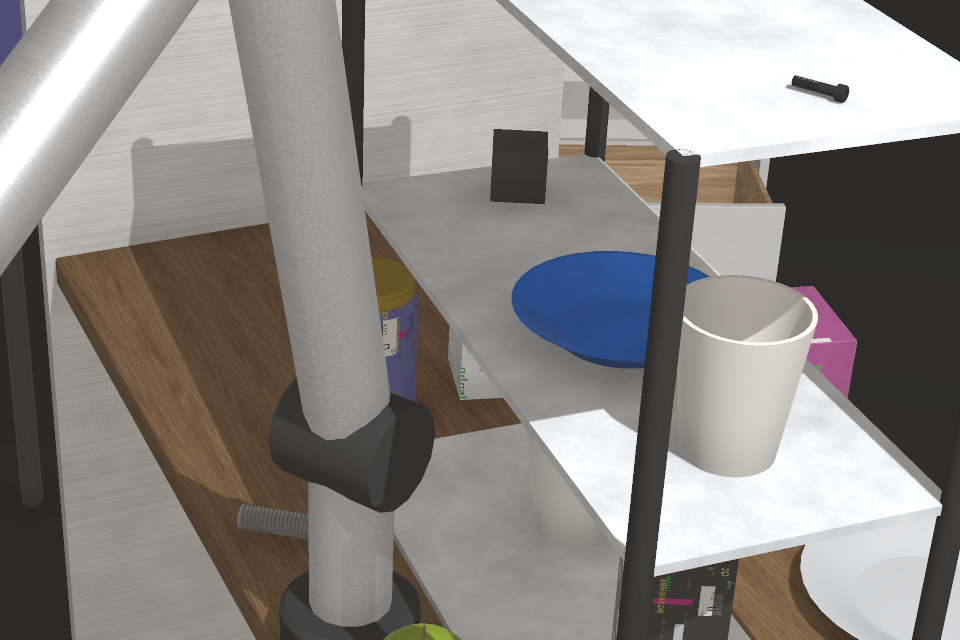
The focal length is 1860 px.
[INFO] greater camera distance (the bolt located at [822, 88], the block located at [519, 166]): The block.
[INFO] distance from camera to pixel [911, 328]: 3.1 m.
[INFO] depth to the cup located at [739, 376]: 1.0 m.
